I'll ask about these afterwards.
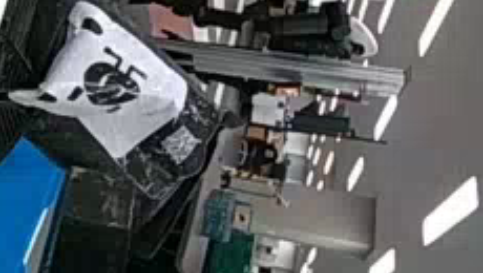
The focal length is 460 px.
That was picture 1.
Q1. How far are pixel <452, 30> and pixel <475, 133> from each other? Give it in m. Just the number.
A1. 1.45

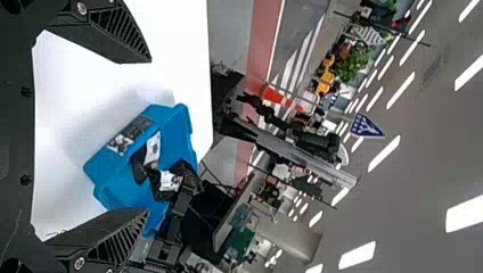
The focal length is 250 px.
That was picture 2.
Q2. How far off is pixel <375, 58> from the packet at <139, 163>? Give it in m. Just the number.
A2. 13.90

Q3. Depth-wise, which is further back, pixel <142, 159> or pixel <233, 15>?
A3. pixel <233, 15>

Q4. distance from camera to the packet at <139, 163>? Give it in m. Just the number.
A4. 0.51

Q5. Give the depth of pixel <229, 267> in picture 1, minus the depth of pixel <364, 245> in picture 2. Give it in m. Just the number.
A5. -0.85

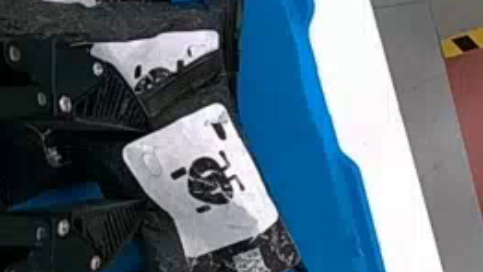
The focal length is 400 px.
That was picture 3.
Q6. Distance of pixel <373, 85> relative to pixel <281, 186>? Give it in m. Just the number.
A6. 0.18

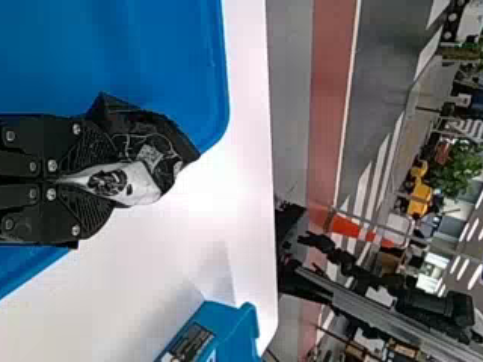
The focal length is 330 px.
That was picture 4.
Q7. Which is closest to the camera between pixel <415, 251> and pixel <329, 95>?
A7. pixel <329, 95>

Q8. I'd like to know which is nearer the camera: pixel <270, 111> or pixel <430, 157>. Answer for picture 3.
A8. pixel <270, 111>

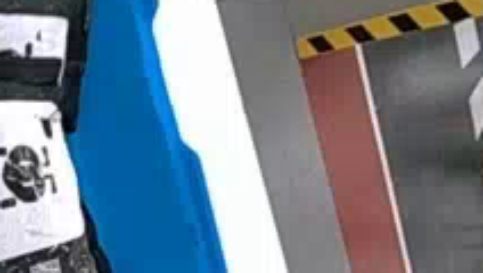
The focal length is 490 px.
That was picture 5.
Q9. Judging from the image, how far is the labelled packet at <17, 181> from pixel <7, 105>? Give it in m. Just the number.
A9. 0.03

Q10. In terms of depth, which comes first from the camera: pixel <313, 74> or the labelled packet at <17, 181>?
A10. labelled packet at <17, 181>

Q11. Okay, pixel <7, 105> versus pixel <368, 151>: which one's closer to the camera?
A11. pixel <7, 105>

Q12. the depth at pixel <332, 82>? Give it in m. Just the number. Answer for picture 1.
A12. 1.94

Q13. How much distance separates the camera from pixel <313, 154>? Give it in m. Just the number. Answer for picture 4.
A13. 3.04

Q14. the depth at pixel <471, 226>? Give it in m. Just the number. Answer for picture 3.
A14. 2.03

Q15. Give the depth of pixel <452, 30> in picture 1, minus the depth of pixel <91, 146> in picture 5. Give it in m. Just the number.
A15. 4.81

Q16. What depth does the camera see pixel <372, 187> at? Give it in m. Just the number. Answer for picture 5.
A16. 3.14

